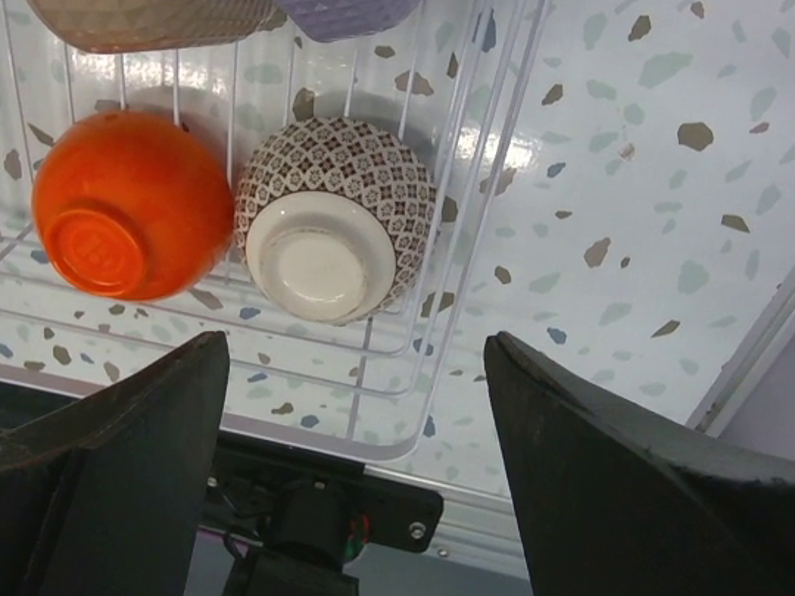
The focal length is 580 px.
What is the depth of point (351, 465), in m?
0.46
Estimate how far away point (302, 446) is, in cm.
44.6
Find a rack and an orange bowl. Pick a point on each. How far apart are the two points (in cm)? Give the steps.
Rack: pixel (446, 97), depth ≈ 30.8 cm
Orange bowl: pixel (133, 197), depth ≈ 28.2 cm
Difference in the image plane ≈ 16.7 cm
Depth difference = 30.8 - 28.2 = 2.6 cm
Distance = sqrt(difference in the image plane^2 + depth difference^2) = sqrt(16.7^2 + 2.6^2) = 16.9 cm
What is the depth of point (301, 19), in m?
0.20
